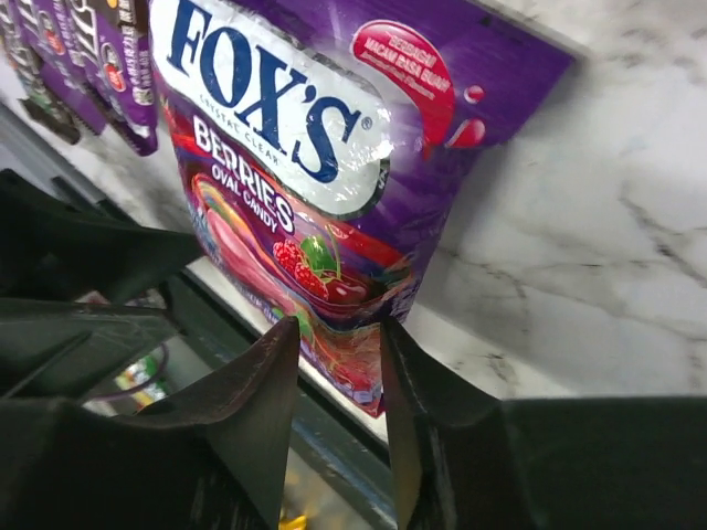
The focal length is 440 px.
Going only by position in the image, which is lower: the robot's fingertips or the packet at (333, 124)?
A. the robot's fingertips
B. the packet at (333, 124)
A
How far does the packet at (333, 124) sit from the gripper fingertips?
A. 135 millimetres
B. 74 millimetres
B
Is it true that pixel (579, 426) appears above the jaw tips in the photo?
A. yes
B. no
B
